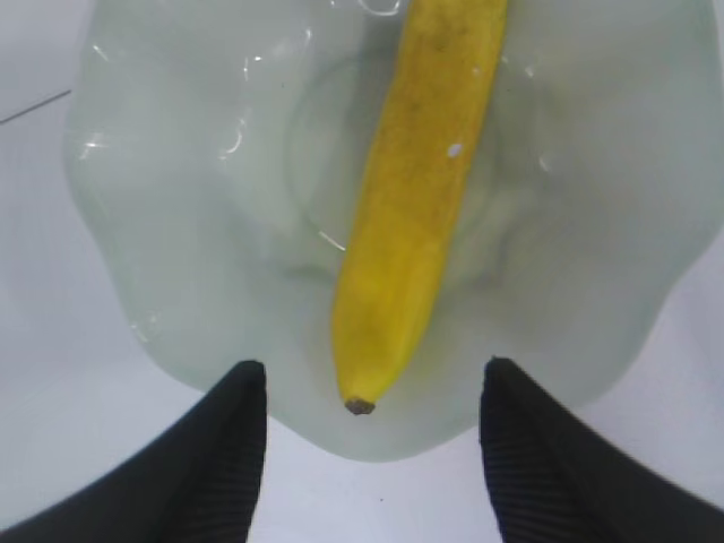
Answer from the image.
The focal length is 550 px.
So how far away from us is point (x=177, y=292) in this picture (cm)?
About 20.1 cm.
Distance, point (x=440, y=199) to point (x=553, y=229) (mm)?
Around 63 mm.
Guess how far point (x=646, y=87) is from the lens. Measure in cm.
22.0 cm, roughly.
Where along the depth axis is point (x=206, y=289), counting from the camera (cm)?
21.0 cm, roughly.
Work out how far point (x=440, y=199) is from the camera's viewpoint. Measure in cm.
Roughly 18.4 cm.
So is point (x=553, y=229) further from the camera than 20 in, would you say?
no
